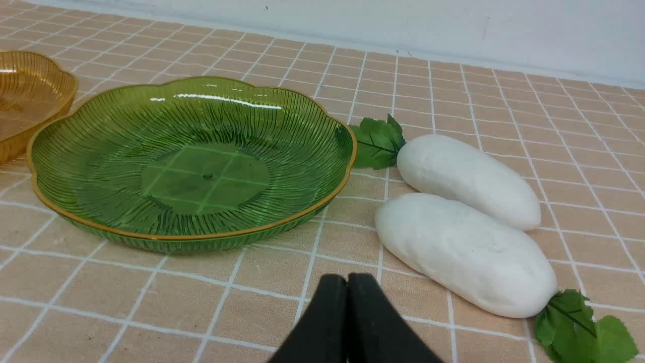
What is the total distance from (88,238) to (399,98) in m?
0.39

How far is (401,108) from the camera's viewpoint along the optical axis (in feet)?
1.82

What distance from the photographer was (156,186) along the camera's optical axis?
1.246 ft

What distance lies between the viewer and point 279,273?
313mm

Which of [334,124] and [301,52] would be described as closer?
[334,124]

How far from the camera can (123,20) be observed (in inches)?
27.98

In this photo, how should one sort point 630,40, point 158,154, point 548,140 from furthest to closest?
point 630,40 > point 548,140 > point 158,154

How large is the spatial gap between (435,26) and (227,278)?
548 millimetres

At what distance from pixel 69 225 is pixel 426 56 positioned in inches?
22.12

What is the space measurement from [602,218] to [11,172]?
0.50m

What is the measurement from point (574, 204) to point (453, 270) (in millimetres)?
191

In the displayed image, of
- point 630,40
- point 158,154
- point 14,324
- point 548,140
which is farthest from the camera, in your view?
point 630,40

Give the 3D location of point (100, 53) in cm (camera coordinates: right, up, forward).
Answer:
(-30.2, 17.8, 59.9)

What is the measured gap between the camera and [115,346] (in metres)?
0.26

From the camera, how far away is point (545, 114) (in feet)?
1.91

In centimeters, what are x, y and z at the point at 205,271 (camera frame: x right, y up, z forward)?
(-8.5, -5.5, 30.7)

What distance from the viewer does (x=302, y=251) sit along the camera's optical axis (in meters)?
0.33

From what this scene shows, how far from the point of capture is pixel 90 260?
0.31 metres

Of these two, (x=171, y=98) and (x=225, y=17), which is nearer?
(x=171, y=98)

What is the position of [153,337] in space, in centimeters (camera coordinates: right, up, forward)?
(-10.2, -8.5, 26.3)

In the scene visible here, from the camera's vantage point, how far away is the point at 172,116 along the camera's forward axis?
0.45 m

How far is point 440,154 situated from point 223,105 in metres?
0.22
